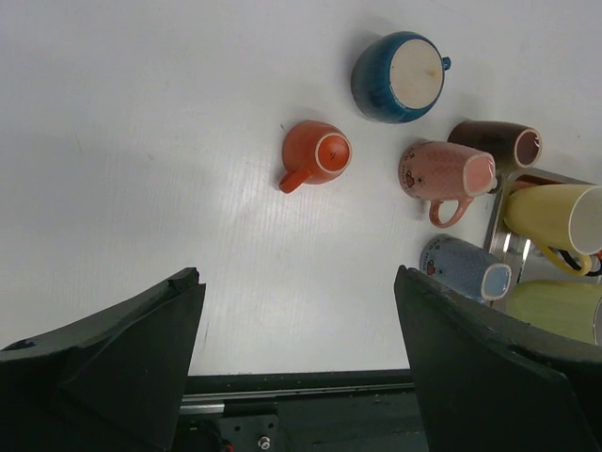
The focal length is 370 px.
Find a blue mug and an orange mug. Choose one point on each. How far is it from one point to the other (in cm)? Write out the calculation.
Blue mug: pixel (398, 77), depth ≈ 34.0 cm
Orange mug: pixel (316, 150), depth ≈ 33.2 cm
Difference across the image ≈ 10.3 cm
Depth difference = 34.0 - 33.2 = 0.8 cm
Distance = √(difference across the image² + depth difference²) = √(10.3² + 0.8²) = 10.3 cm
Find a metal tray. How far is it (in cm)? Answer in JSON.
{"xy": [514, 250], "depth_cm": 52.4}
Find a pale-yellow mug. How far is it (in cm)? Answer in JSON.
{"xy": [559, 217], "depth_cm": 42.1}
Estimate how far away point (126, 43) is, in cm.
31.0
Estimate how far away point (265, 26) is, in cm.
34.8
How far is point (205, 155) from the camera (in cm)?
35.0
